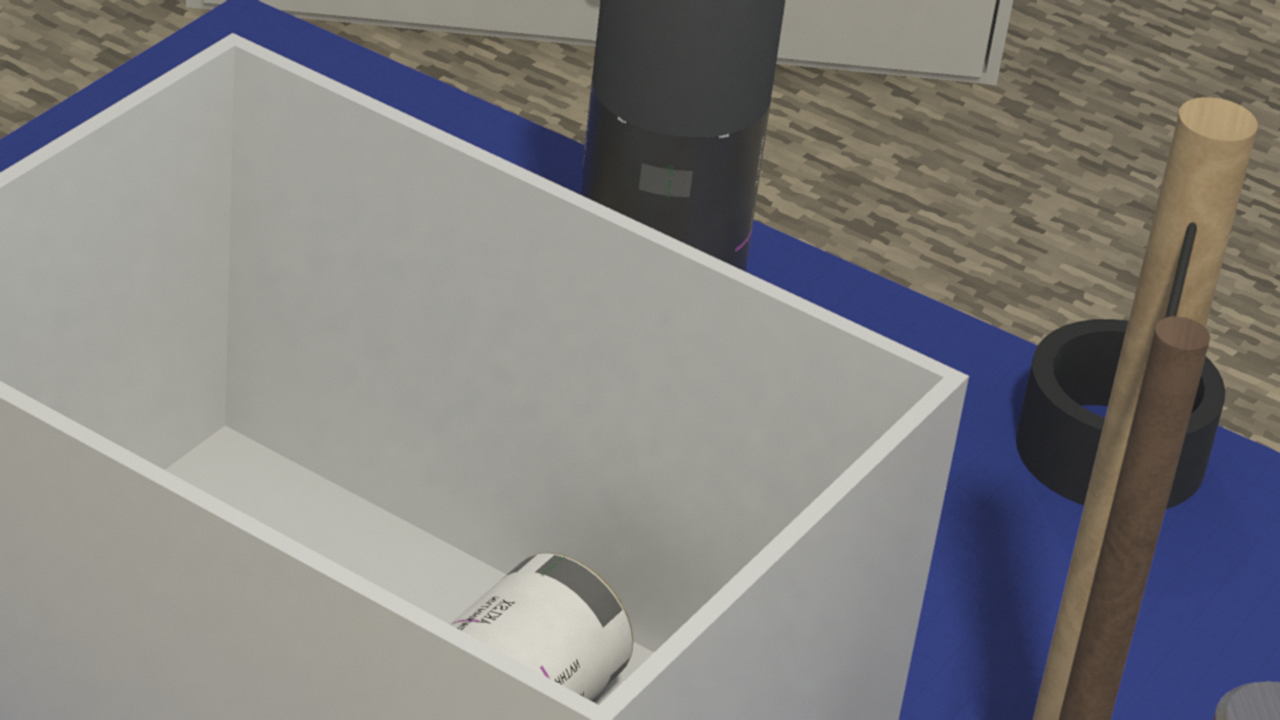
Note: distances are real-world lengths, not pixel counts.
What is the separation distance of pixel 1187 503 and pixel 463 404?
1.249 feet

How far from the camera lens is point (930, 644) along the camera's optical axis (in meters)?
1.464

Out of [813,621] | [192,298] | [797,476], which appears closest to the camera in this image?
[813,621]

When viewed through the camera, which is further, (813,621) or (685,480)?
(685,480)

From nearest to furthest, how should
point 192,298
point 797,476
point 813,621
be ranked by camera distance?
point 813,621
point 797,476
point 192,298

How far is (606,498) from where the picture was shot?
1.406 m

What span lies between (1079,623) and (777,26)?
36.7 centimetres

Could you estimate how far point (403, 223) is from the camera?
139.7 centimetres

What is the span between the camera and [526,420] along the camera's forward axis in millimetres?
1412

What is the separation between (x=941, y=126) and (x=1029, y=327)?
318mm

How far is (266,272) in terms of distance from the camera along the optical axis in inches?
57.68

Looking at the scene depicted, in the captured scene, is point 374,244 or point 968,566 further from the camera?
point 968,566

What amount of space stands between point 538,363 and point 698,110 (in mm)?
174

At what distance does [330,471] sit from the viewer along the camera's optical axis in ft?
4.943

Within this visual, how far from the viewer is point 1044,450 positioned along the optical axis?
1558 mm

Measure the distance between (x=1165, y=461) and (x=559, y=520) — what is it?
53.8 cm

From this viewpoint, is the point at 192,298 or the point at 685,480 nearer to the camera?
the point at 685,480

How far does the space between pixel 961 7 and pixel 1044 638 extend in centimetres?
160.4

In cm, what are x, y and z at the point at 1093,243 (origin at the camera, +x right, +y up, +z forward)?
(41.2, 10.6, 286.9)

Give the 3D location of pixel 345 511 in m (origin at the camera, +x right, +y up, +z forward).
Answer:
(-0.139, -0.072, 1.494)

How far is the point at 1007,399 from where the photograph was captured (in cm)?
162.0

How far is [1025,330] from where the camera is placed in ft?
9.026

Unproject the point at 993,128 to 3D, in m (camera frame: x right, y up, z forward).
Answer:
(0.337, 0.221, 3.008)
